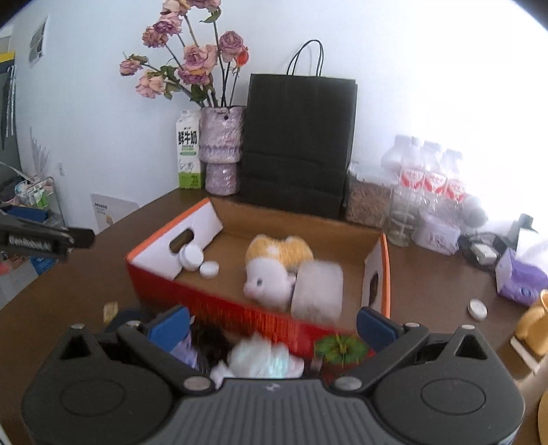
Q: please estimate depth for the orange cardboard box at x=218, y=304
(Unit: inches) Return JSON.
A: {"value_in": 10.3}
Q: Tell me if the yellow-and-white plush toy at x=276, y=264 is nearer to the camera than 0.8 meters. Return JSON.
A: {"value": true}
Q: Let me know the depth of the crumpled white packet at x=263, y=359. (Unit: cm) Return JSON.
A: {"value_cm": 20.9}
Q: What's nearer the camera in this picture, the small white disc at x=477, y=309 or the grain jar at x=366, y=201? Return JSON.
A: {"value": "small white disc"}
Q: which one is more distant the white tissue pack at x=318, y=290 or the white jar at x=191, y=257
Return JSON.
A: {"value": "white jar"}
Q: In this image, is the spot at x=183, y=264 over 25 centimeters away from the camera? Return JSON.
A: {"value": true}
